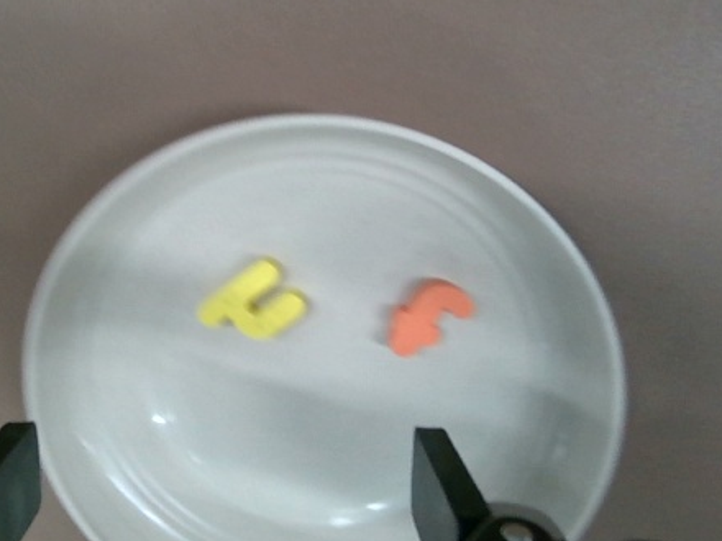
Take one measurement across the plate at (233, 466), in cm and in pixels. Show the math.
Actual size: about 19.4 cm
Edge pixels: (25, 358), (621, 358)
Apparent size = 621 - 25 = 596 px
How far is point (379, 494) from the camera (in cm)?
23.9
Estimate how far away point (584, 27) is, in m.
0.197
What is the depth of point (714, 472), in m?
0.227
